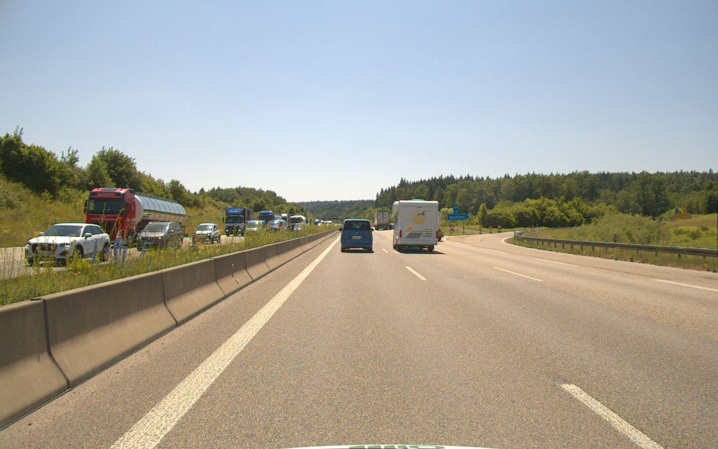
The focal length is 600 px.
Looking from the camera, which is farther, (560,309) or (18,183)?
(18,183)

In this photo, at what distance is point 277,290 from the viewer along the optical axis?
47.0 feet

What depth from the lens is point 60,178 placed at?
6577 cm

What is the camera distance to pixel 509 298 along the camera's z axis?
13.1 meters

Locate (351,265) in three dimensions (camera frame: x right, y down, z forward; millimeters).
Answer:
(-511, 1642, 23100)

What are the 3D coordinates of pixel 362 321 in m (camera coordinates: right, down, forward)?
(-0.04, 1.54, 9.64)

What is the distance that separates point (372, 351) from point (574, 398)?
2699 mm

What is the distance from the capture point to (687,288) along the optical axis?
15.7m

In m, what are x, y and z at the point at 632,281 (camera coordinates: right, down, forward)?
(7.70, 1.68, 17.40)

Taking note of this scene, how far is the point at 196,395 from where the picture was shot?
18.1 feet

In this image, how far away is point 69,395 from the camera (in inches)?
215

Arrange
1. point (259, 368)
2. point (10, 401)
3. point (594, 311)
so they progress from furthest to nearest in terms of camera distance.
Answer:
point (594, 311), point (259, 368), point (10, 401)

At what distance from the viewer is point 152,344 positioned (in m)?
7.66

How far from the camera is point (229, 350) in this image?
738cm

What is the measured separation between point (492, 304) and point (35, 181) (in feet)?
200

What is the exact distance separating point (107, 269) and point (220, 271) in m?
3.58

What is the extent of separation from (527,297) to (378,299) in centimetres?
336

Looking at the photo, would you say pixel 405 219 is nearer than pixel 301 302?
No

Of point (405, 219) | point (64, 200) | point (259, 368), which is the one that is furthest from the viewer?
point (64, 200)

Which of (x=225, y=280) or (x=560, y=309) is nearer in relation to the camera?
(x=560, y=309)

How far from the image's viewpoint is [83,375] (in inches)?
229

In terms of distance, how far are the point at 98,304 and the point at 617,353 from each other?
615cm

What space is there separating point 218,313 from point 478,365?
5388mm
